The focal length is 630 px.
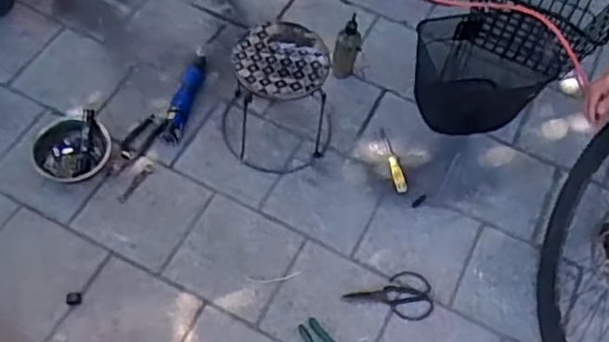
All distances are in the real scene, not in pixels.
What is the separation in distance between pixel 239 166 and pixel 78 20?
642 millimetres

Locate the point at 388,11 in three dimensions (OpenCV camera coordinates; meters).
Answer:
(0.246, -0.467, 1.851)

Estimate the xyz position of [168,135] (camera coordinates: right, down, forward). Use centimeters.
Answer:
(-34.2, -9.0, 159.0)

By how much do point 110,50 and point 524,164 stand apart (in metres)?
1.14

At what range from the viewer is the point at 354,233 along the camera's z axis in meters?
1.51

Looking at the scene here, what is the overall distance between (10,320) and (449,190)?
1.05m

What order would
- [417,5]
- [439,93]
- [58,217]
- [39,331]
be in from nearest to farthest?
1. [39,331]
2. [58,217]
3. [439,93]
4. [417,5]

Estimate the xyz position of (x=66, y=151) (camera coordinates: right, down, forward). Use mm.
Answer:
(-578, -48, 1534)

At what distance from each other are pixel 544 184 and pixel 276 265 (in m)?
0.72

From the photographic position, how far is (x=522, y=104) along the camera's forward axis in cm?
158.7

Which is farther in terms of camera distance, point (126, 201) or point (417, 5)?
point (417, 5)

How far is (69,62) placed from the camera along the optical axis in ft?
5.54

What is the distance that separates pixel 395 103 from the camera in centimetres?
169.9

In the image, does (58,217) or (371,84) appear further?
(371,84)

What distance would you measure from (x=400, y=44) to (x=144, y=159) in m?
0.78

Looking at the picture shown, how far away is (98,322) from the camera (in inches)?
53.76

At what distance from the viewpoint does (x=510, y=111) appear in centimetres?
163.6

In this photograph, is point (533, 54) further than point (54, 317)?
Yes

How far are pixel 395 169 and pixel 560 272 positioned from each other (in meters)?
0.46

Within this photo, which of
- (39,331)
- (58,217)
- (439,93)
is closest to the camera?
(39,331)

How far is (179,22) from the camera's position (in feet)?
5.82

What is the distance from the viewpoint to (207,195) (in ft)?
5.02

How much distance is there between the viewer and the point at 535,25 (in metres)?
1.73
